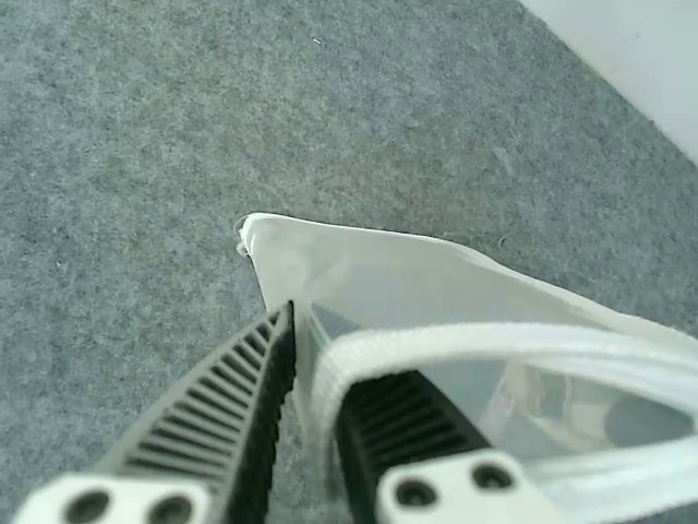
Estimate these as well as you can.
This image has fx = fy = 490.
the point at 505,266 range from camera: 14 inches
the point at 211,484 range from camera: 3 inches
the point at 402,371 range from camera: 4 inches
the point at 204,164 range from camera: 12 inches
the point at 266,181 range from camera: 12 inches
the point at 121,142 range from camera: 11 inches
